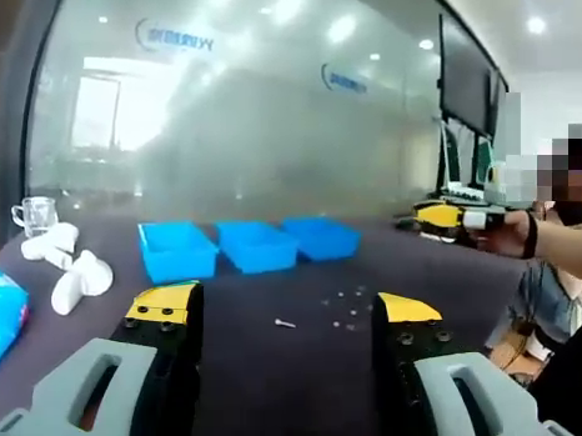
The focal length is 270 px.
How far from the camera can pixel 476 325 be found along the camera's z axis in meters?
0.29

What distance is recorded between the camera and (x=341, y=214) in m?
1.04

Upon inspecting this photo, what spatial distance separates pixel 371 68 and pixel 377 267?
34.35 inches

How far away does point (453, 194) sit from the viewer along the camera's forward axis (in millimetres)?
770

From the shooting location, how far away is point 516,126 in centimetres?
252.3

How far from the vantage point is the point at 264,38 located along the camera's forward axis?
2.268 feet

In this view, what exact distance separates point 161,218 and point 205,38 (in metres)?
0.53

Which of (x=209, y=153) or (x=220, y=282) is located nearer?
(x=220, y=282)

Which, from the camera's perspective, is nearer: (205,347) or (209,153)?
(205,347)

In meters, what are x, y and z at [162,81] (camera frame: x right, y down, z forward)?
(-0.348, -0.352, 0.581)

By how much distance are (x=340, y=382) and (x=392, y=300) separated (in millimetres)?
176

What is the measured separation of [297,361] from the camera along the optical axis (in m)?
0.25

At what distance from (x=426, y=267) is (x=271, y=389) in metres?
0.44

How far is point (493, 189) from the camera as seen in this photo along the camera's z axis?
298 mm

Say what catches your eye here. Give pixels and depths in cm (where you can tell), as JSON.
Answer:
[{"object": "dark table", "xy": [259, 375], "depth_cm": 22.4}, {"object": "clear glass cup", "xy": [36, 215]}]

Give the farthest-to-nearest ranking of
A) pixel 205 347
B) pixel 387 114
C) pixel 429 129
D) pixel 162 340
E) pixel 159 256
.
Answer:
1. pixel 429 129
2. pixel 387 114
3. pixel 159 256
4. pixel 205 347
5. pixel 162 340

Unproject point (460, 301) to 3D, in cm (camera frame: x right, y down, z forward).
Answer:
(28.2, 15.3, 36.7)

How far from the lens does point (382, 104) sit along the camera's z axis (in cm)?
104.1
